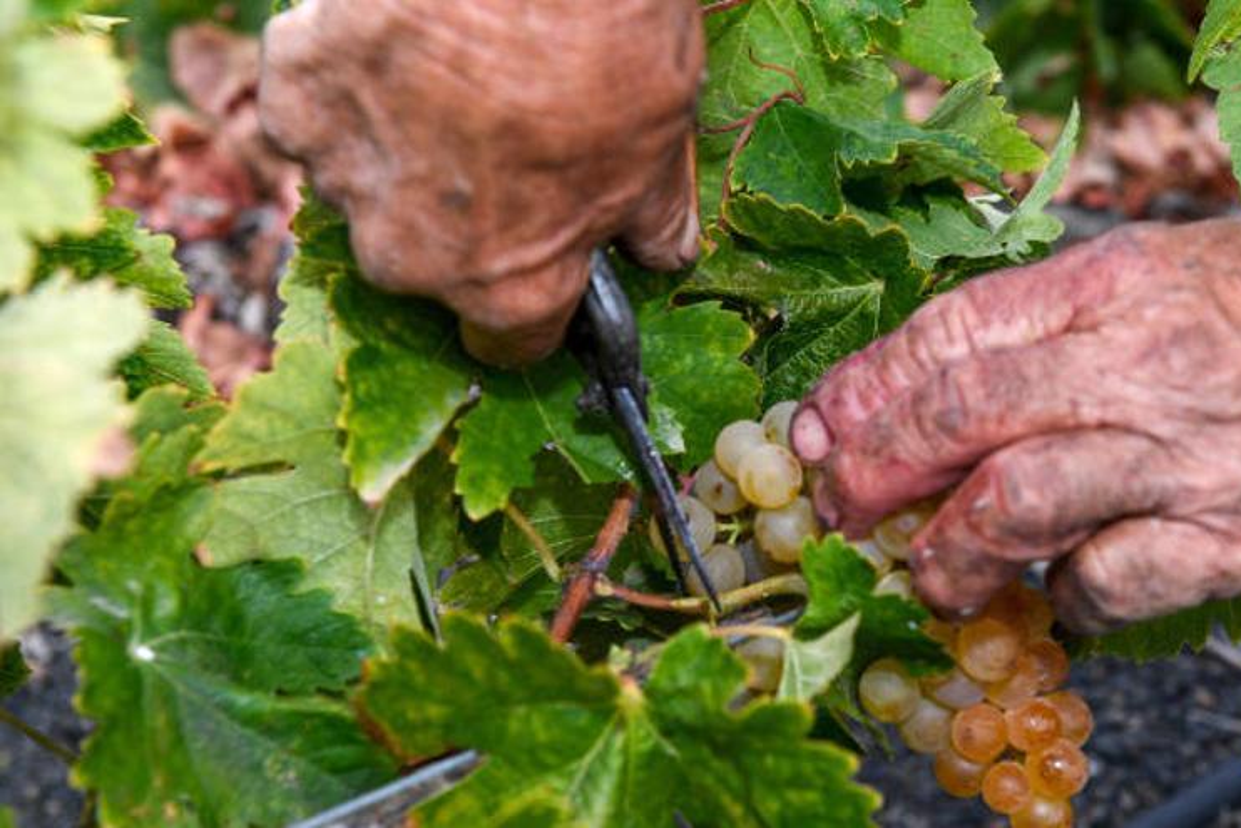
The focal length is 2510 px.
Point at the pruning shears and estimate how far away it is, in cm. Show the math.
Pixel: (628, 400)
Opposite edges: (594, 253), (718, 611)
Apparent size = sqrt((718 - 594)**2 + (611 - 253)**2) = 379 px
True size ~ 9.7 cm
Distance from the camera = focal length * true size / apparent size = 2510 * 9.7 / 379 = 64.2 cm
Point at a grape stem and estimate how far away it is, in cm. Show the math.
Pixel: (701, 601)
Opposite edges: (599, 596), (806, 591)
Apparent size = sqrt((806 - 599)**2 + (596 - 591)**2) = 207 px
True size ~ 5.6 cm
Distance from the camera = focal length * true size / apparent size = 2510 * 5.6 / 207 = 67.9 cm
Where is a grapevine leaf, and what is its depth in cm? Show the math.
Pixel: (310, 492)
Opposite edges: (246, 385), (387, 626)
Apparent size = sqrt((387 - 246)**2 + (626 - 385)**2) = 279 px
True size ~ 7.4 cm
Distance from the camera = focal length * true size / apparent size = 2510 * 7.4 / 279 = 66.6 cm
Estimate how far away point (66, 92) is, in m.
0.527
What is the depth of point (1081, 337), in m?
0.640
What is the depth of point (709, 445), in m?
0.692
